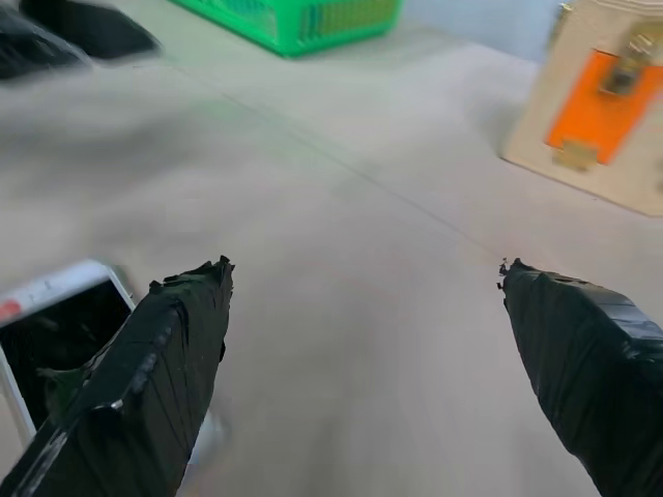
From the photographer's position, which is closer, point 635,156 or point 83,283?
point 83,283

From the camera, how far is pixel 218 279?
0.091m

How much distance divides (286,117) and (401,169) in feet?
0.374

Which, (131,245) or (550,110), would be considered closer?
(131,245)

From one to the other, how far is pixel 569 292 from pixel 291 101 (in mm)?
342

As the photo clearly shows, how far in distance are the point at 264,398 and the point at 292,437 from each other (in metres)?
0.020

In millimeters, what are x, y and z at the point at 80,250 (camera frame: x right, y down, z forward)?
(-135, 1, 222)

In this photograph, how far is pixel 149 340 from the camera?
6.3cm

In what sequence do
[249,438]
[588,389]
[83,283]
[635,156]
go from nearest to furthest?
1. [588,389]
2. [249,438]
3. [83,283]
4. [635,156]

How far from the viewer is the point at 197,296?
77 millimetres

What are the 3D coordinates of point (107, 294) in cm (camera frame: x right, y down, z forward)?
(-10.9, 2.3, 20.3)

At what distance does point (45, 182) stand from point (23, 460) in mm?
253

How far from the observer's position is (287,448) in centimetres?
16.1

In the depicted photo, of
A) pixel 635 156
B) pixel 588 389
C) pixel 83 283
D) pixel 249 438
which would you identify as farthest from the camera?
pixel 635 156

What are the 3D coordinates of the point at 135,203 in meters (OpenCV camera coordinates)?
(-0.118, -0.028, 0.251)

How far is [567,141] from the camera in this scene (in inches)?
11.92

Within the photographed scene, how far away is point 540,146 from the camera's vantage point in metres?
0.315

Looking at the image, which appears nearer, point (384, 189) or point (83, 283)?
point (83, 283)

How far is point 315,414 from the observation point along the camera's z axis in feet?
0.563

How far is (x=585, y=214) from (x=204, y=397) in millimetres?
313

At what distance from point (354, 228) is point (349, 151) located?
0.091m

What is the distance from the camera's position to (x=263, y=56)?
0.445 metres

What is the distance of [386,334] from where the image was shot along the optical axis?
0.201 meters
